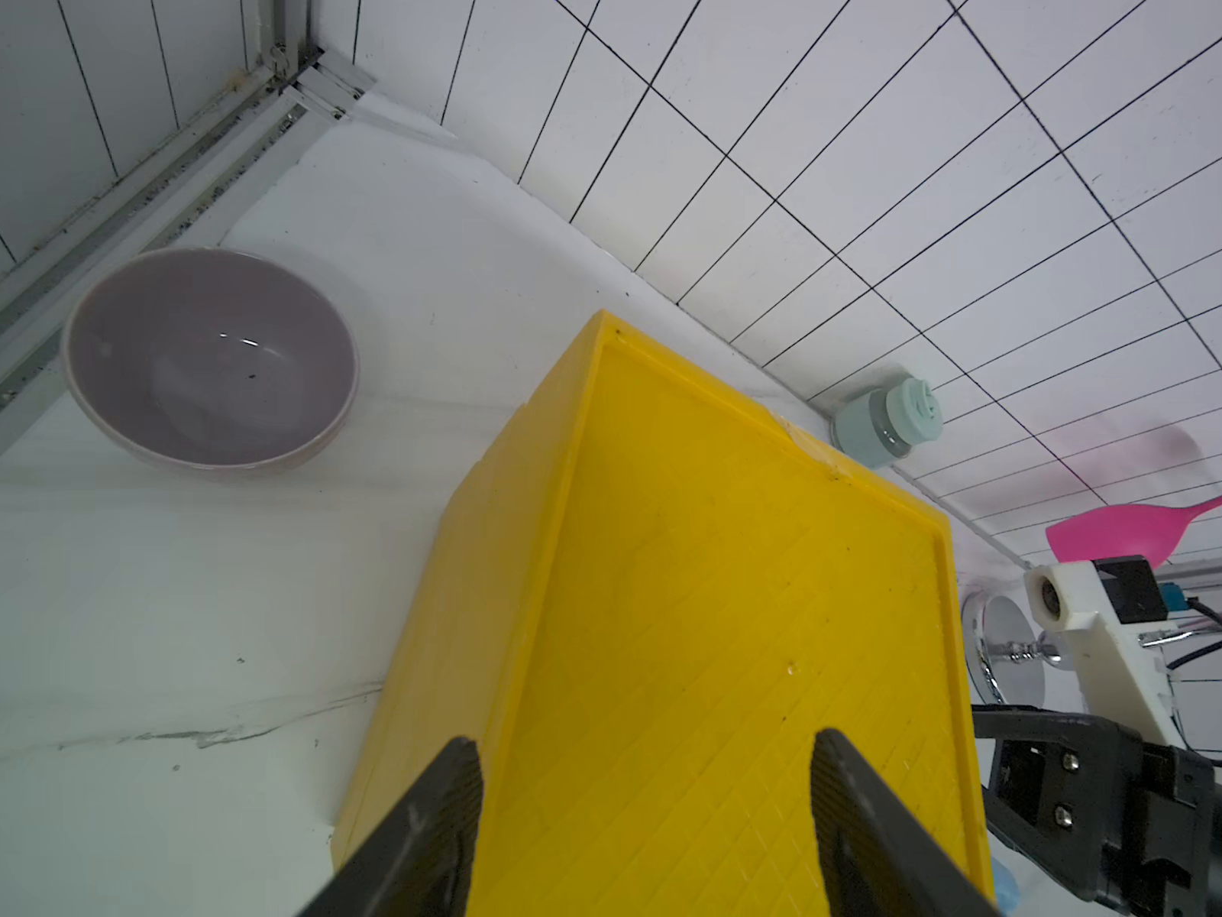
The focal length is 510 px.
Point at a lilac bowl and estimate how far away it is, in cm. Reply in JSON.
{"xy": [208, 358], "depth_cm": 28.9}
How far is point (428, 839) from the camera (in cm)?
7.4
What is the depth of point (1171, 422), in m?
0.539
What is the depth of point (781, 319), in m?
0.547
